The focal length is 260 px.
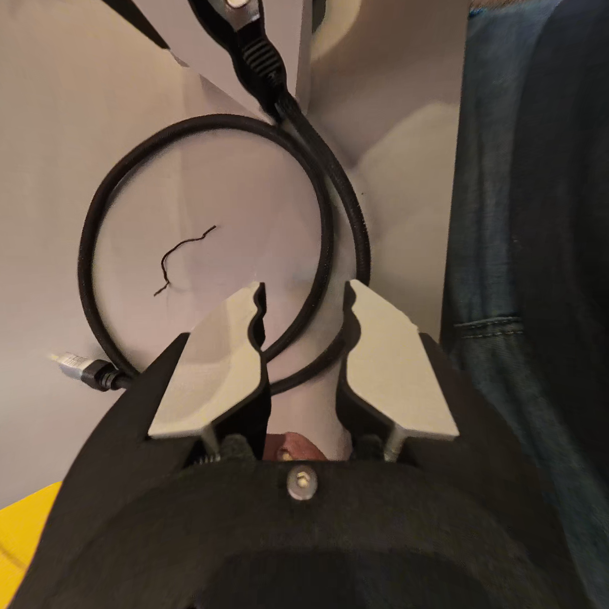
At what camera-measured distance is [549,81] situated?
148 mm

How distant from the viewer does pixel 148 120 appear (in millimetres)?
184

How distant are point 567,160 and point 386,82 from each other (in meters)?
0.106

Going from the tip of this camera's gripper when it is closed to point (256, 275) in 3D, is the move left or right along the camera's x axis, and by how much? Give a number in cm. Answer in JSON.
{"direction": "left", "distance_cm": 3.3}

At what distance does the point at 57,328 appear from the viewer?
212 millimetres

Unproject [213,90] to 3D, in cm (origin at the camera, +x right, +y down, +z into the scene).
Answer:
(-6.1, -14.3, 17.2)

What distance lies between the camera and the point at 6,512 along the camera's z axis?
179 mm

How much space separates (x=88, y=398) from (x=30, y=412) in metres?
0.066

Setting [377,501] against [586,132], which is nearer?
[377,501]

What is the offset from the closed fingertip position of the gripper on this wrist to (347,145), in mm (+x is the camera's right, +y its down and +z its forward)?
(26, -85, 10)

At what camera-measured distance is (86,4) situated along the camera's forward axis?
193 millimetres

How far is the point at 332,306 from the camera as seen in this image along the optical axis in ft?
0.522

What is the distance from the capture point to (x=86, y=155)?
7.82 inches

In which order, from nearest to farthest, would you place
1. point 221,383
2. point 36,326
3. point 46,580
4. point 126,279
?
point 46,580
point 221,383
point 126,279
point 36,326

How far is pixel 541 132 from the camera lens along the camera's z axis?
14.7 centimetres

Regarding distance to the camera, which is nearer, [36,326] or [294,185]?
[294,185]

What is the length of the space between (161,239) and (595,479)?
29.6cm

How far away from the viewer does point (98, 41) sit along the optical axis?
7.55 inches

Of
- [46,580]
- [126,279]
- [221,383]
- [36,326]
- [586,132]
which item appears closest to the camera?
[46,580]

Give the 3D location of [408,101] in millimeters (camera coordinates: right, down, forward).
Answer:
(58, -114, 144)

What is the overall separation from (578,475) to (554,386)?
0.048 m

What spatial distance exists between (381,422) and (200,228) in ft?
0.553

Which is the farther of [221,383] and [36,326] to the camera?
[36,326]

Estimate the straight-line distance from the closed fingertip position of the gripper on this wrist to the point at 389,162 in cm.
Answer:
8.7

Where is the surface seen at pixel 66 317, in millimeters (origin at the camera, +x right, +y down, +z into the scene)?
(-195, 11, 209)

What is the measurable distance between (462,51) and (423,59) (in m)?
0.019

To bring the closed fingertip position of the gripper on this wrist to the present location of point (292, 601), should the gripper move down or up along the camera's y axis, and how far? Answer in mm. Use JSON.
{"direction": "down", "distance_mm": 53}
